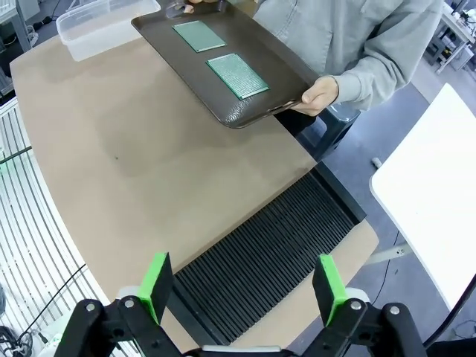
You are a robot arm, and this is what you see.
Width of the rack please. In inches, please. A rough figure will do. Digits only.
7
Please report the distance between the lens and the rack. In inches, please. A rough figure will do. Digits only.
22
